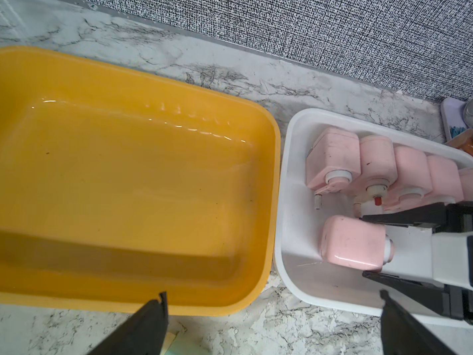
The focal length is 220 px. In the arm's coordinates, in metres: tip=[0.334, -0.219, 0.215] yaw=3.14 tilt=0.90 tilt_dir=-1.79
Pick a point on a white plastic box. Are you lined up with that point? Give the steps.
White plastic box: at (330, 286)
Where the gripper would land, going straight down: (228, 295)
Offset right in the image ≈ 0.142 m
Offset up in the image ≈ 0.008 m
Image right, in the arm's axes = (cos(yaw), sin(yaw)) = (cos(3.14), sin(3.14)) = (-1.000, 0.002)
Image up, in the arm's axes = (-sin(yaw), cos(yaw)) = (-0.002, -1.000)
Move = offset right × image right + offset up × image up = 0.142 × (-1.000, 0.002) + 0.008 × (-0.002, -1.000) = (-0.142, -0.008) m
Target = tip + move = (0.334, -0.219) + (-0.142, -0.008) = (0.192, -0.227) m
Distance to move = √((-0.142)² + (-0.008)²) = 0.142 m
Lined up (within 0.02 m)? 0.142 ≥ 0.02, so no
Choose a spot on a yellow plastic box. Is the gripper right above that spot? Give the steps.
Yellow plastic box: at (111, 176)
Where the gripper would land, going straight down: (228, 295)
Offset right in the image ≈ -0.157 m
Offset up in the image ≈ 0.133 m
Image right, in the arm's axes = (cos(yaw), sin(yaw)) = (cos(3.14), sin(3.14)) = (-1.000, 0.002)
Image up, in the arm's axes = (-sin(yaw), cos(yaw)) = (-0.002, -1.000)
Move = offset right × image right + offset up × image up = -0.157 × (-1.000, 0.002) + 0.133 × (-0.002, -1.000) = (0.157, -0.133) m
Target = tip + move = (0.334, -0.219) + (0.157, -0.133) = (0.491, -0.352) m
Distance to move = √(0.157² + (-0.133)²) = 0.206 m
Lined up (within 0.02 m)? 0.206 ≥ 0.02, so no
